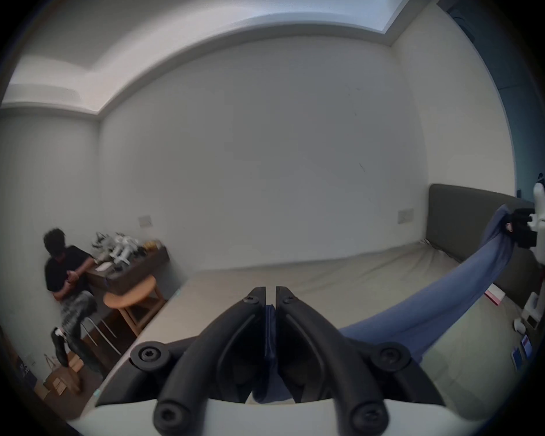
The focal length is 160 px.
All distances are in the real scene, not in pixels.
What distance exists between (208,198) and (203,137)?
44.7 centimetres

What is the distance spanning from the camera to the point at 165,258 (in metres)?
1.205

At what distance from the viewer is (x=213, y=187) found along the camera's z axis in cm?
108.7

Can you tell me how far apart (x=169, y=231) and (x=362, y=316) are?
1.438 m

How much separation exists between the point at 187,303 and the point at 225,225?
593 mm

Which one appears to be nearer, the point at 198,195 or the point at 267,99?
the point at 267,99

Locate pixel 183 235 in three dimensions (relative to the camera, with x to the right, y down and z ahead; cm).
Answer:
(-70.6, 13.8, 118.8)

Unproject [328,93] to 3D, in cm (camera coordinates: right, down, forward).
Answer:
(39.2, -85.7, 88.3)

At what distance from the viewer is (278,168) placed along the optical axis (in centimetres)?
102.9

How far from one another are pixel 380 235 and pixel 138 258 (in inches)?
72.81

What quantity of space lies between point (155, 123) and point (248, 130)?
85.7 cm

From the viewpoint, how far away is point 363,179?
100.0 centimetres

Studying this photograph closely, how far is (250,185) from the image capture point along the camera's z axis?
1.066 metres

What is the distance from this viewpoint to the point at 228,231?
1.149 m

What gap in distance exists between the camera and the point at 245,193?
108.0cm

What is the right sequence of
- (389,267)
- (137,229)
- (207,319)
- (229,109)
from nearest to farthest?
(207,319), (389,267), (229,109), (137,229)

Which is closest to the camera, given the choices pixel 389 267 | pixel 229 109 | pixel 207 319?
pixel 207 319

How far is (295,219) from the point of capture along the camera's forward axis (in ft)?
3.590

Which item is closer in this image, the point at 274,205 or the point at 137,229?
the point at 274,205

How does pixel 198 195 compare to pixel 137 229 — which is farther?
pixel 137 229

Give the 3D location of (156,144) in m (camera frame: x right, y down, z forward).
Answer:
(-0.949, -0.606, 1.039)

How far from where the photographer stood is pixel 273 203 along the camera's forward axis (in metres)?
1.081

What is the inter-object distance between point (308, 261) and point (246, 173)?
0.758 m
